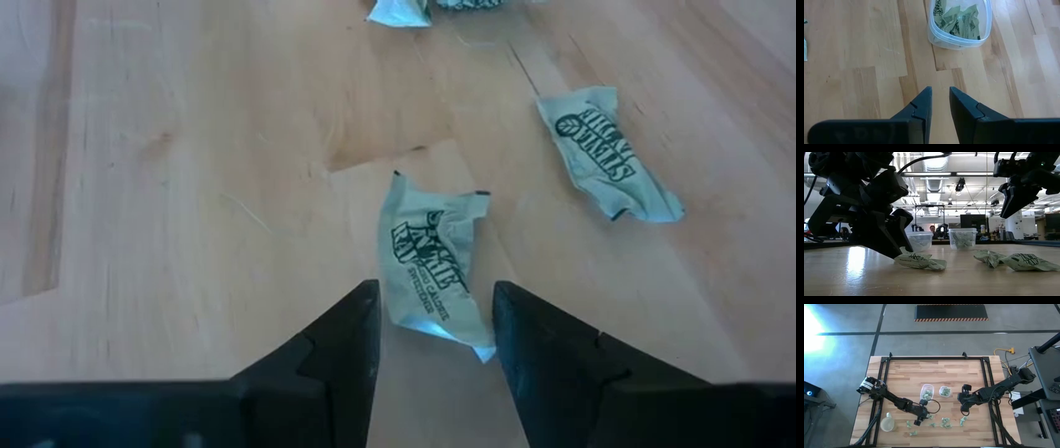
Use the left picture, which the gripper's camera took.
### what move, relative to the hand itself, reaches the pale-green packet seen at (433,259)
left: 0.1 inches, up: 0.4 inches, forward: 0.2 inches

